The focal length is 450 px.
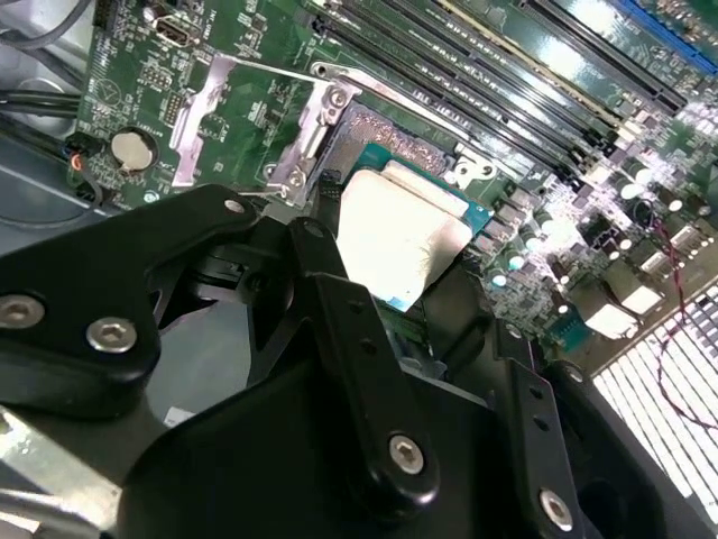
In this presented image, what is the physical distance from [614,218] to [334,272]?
0.200 metres

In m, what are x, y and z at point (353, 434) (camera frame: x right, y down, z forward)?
(0.000, 0.023, 0.062)

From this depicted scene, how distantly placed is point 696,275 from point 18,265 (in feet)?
0.889

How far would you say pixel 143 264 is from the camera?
0.247ft

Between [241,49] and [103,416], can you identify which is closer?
[103,416]

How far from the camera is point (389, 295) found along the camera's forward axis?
0.523 ft

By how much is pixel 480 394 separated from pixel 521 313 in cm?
19.0

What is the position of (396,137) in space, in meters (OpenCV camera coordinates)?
(0.019, -0.062, 0.213)

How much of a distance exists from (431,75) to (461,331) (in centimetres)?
12.4

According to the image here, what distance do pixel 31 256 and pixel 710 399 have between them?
25.0cm

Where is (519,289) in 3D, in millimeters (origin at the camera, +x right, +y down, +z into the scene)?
(97, 13, 265)

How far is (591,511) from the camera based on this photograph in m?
0.088

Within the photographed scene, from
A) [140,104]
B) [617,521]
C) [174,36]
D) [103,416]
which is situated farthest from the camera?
[140,104]

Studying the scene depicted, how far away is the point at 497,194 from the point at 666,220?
0.296 feet

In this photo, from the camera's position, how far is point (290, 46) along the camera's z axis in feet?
0.641

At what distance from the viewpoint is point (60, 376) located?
0.055 m

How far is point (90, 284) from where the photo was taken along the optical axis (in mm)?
66

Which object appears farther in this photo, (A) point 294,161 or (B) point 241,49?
(A) point 294,161

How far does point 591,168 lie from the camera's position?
205 mm

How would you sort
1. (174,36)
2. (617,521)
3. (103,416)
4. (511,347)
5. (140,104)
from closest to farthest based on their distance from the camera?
(103,416), (617,521), (511,347), (174,36), (140,104)

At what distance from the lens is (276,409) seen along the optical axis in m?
0.068

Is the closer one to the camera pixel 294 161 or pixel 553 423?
pixel 553 423

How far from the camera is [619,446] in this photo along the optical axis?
9.1 cm
